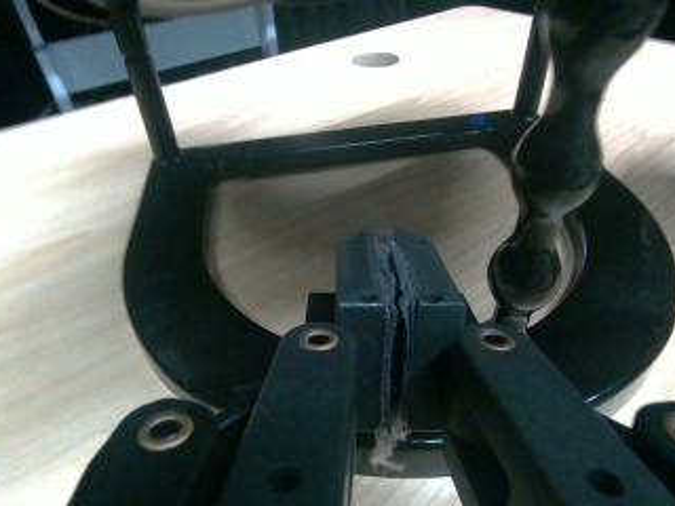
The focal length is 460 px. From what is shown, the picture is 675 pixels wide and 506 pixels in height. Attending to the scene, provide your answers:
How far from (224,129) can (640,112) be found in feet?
1.057

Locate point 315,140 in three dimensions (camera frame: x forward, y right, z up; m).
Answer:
(0.311, -0.015, 0.076)

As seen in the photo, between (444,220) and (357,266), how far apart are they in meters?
0.168

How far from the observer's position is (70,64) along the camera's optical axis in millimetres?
1410

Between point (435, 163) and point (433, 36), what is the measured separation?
29.2 centimetres

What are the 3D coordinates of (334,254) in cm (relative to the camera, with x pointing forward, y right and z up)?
(23.7, -0.2, -0.1)

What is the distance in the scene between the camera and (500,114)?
13.20 inches

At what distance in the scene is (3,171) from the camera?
1.055ft

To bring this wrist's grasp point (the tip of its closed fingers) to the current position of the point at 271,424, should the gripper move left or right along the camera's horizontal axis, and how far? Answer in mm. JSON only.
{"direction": "left", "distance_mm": 18}

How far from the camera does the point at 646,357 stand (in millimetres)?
163

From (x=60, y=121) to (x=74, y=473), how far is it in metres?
0.332

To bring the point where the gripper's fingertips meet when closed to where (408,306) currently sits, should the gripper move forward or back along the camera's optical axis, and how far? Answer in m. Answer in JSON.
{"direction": "back", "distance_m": 0.028}

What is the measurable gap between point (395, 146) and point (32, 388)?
0.243 m

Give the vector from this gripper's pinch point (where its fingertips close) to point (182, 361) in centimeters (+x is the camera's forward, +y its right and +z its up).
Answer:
(5.9, -6.8, -3.8)

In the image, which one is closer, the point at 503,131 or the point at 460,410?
the point at 460,410

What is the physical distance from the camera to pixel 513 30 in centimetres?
53.5

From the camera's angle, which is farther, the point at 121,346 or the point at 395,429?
the point at 121,346

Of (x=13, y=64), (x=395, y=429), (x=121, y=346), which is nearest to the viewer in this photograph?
(x=395, y=429)

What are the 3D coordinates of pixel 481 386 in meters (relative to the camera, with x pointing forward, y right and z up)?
(0.066, 0.021, -0.019)

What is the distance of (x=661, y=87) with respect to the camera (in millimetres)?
387

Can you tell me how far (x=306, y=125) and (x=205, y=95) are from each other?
11.8 centimetres

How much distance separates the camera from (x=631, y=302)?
184 millimetres

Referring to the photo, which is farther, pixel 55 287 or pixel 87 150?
pixel 87 150

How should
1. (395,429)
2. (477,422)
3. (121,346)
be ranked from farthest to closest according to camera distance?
(121,346) → (395,429) → (477,422)

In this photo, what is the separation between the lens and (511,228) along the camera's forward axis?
0.811 ft

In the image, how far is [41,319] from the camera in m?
0.210

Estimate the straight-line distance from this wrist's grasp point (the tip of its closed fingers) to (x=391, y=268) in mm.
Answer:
13
